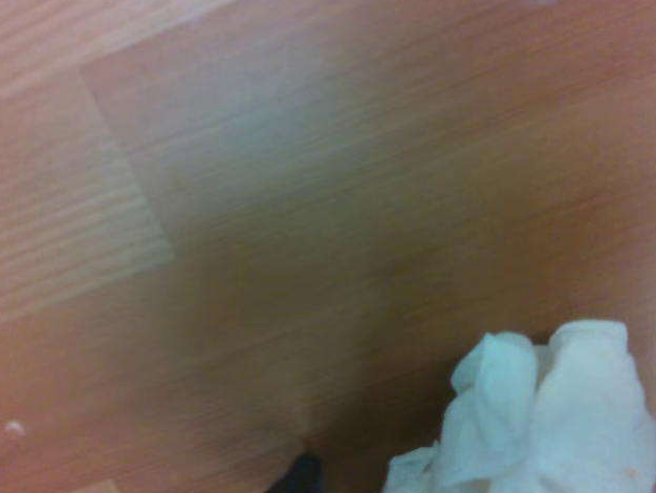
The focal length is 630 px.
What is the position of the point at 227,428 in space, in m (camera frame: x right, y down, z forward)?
(-0.021, 0.038, 0.133)

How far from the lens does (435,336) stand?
12.8 cm

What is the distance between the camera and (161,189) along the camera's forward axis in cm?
12.0

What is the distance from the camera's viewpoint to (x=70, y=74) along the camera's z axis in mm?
114

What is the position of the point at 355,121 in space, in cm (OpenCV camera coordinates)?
(0.5, -2.3, 11.7)

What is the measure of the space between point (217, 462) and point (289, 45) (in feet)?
0.28

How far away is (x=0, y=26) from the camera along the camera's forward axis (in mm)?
112

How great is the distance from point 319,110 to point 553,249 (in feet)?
0.17

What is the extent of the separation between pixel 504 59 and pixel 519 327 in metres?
0.05

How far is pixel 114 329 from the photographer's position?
0.13 meters

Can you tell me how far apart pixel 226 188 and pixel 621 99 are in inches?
2.96

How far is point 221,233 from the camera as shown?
0.12 m

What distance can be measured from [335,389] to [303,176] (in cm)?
4.5

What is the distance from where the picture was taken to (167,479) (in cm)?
13.6

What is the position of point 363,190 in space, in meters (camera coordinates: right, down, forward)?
(0.007, -0.011, 0.120)

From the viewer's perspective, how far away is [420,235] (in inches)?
4.82

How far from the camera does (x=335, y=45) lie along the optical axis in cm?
11.3
